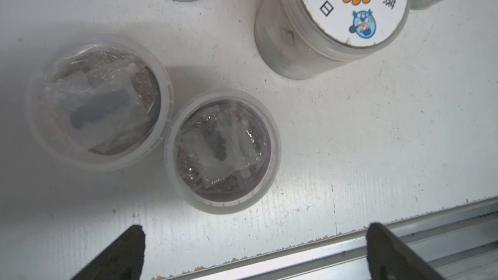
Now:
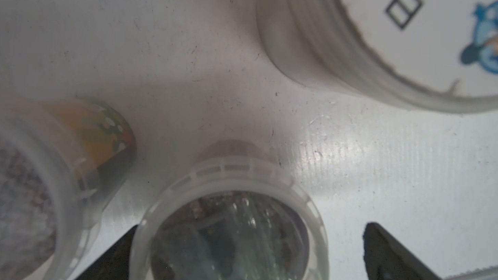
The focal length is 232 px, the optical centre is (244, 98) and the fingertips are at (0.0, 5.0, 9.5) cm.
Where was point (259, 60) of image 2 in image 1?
[255, 57]
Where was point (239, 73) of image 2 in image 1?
[242, 64]
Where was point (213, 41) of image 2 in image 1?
[227, 43]
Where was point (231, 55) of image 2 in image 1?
[237, 53]
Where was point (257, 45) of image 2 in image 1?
[254, 48]
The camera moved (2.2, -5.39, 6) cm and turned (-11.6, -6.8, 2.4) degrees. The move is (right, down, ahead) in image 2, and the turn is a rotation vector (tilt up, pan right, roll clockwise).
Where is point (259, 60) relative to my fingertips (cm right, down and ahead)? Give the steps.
In image 1: (255, 57)
Lens distortion: small
With the camera's turn undone = (255, 57) rotated by (11.6, 6.8, -2.4) degrees = (282, 4)
Shift in y = 4 − 60 = -56 px
Pixels from centre = 4 − 98 = -94 px
Depth = (focal length × move down − pixels from centre × move ahead) / shift = (232 × (-5.39) − (-94) × 6) / (-56) = (-1250.48 − (-564)) / (-56) = -686.48 / (-56) = 12.3 cm
Right of the camera = (x − centre x) × depth / focal length = (259 − 244) × 12.3 / 232 = 0.8 cm
Down from the camera = (y − centre y) × depth / focal length = (60 − 98) × 12.3 / 232 = -2.0 cm
Offset = (right, down, depth) − fingertips = (0.8, -2.0, 12.3) − (0.0, 5.0, 9.5) = (0.8, -7.0, 2.8) cm
Between the fingers? no
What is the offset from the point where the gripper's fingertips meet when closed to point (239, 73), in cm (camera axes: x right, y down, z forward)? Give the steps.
In image 1: (242, 64)
Lens distortion: small
With the camera's turn undone = (242, 64) rotated by (11.6, 6.8, -2.4) degrees = (268, 13)
Shift in y = 13 − 73 = -60 px
Pixels from centre = 13 − 98 = -85 px
Depth = (focal length × move down − pixels from centre × move ahead) / shift = (232 × (-5.39) − (-85) × 6) / (-60) = (-1250.48 − (-510)) / (-60) = -740.48 / (-60) = 12.3 cm
Right of the camera = (x − centre x) × depth / focal length = (239 − 244) × 12.3 / 232 = -0.3 cm
Down from the camera = (y − centre y) × depth / focal length = (73 − 98) × 12.3 / 232 = -1.3 cm
Offset = (right, down, depth) − fingertips = (-0.3, -1.3, 12.3) − (0.0, 5.0, 9.5) = (-0.3, -6.3, 2.8) cm
Between the fingers? no
